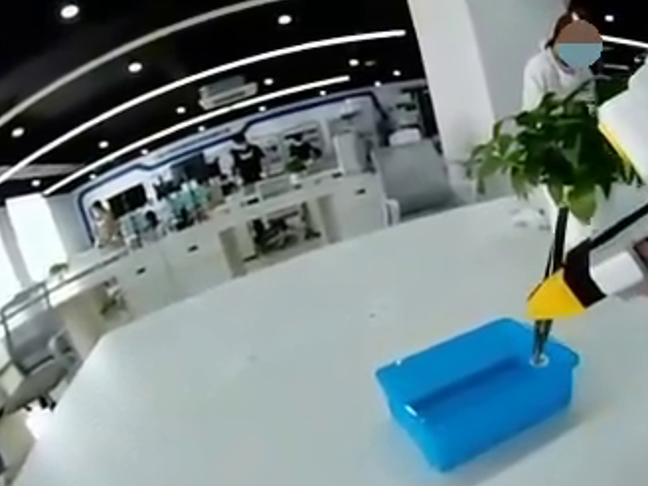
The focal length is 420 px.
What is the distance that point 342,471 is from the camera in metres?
0.344

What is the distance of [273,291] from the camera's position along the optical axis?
0.944 metres

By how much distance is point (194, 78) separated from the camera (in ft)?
15.450

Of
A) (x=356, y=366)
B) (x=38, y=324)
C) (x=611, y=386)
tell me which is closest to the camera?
(x=611, y=386)

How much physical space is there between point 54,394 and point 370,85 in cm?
520.5

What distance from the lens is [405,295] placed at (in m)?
0.705

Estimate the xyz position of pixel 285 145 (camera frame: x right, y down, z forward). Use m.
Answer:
(-0.531, -1.321, 5.476)

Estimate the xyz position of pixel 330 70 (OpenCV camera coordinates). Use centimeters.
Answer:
(1.8, -243.8, 548.9)

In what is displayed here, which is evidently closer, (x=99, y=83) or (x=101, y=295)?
(x=101, y=295)

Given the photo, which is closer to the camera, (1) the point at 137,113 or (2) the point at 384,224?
(2) the point at 384,224

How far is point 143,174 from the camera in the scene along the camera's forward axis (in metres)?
5.526

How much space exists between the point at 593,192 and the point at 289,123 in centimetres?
520.1

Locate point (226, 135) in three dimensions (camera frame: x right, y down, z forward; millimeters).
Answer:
(-1362, -1534, 5573)

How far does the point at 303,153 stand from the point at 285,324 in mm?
4922

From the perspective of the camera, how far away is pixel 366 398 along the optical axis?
450 mm

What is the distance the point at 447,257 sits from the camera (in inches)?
32.90

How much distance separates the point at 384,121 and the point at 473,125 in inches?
88.14

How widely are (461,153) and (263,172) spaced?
8.825ft

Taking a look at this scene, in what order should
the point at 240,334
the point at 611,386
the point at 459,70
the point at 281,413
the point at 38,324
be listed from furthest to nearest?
the point at 459,70, the point at 38,324, the point at 240,334, the point at 281,413, the point at 611,386

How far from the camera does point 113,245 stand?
16.067ft

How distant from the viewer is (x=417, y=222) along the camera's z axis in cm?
119.5

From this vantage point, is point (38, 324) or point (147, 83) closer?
point (38, 324)

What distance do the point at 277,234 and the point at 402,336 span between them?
4421 mm
